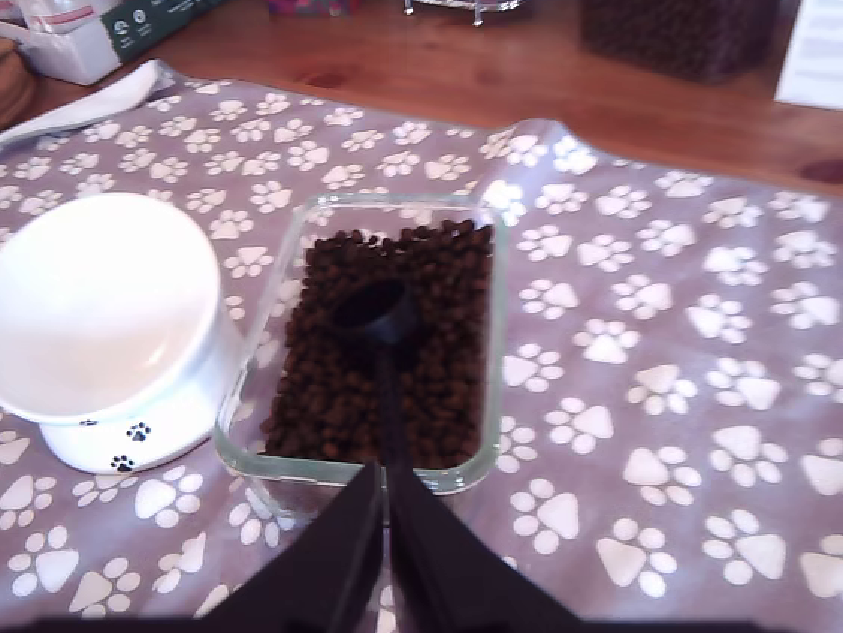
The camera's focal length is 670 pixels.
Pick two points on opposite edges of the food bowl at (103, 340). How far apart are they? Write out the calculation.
Real size ≈ 12.2 cm
Edges: (32, 421), (202, 233)
Size in pixels = √((202 − 32)² + (421 − 233)²) = 253 px
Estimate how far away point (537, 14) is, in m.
0.652
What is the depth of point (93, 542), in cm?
33.0
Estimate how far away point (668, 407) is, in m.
0.337
